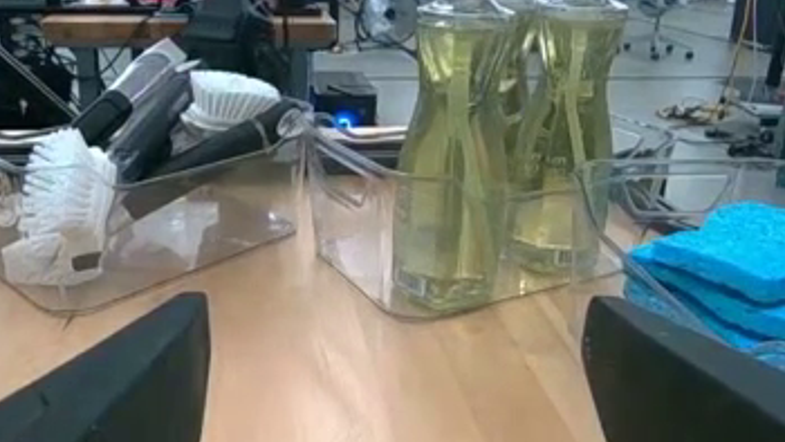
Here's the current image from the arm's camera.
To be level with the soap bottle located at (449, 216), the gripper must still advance 36.2 cm.
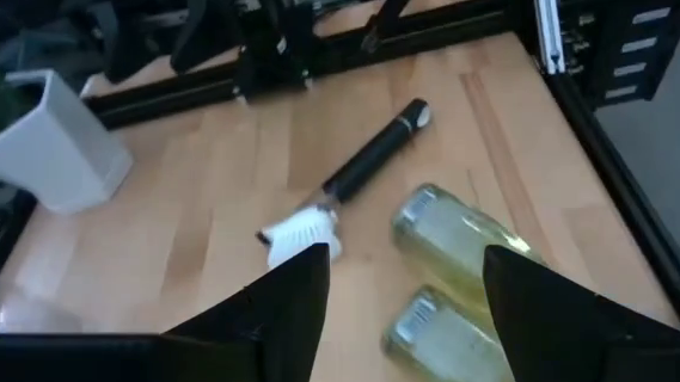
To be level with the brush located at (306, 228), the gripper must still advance 26.3 cm.
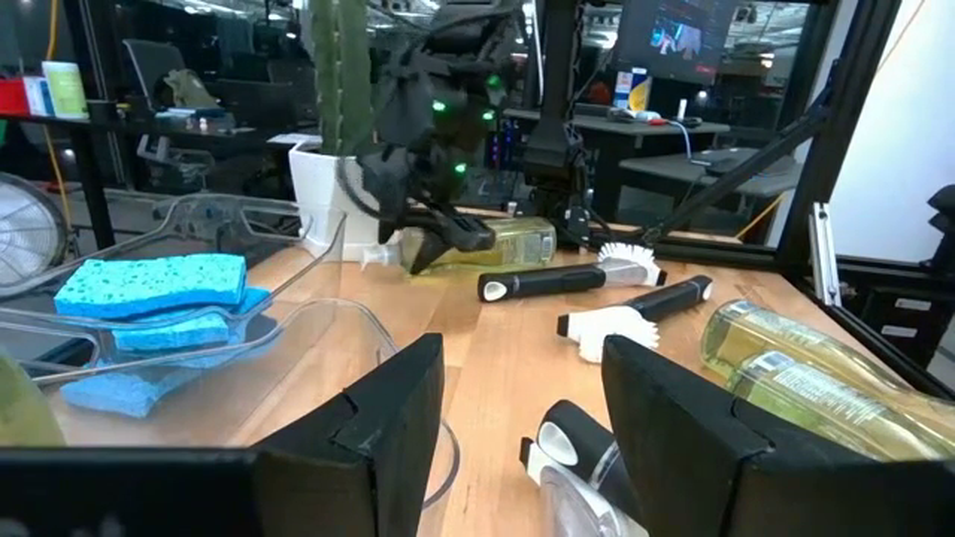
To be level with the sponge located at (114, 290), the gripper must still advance 19.5 cm.
